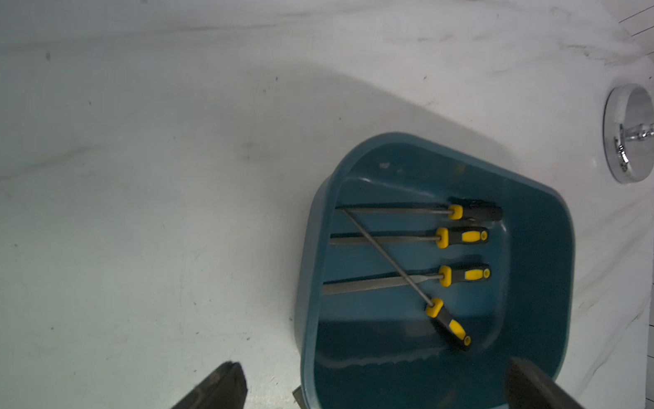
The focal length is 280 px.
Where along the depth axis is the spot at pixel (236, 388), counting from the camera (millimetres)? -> 86 mm
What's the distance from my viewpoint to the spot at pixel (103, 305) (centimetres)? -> 16.3 cm
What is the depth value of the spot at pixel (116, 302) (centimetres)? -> 16.5 cm
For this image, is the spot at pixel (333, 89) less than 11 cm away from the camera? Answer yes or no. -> no
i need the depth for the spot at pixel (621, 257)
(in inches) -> 15.7 in
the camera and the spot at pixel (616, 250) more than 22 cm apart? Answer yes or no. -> yes
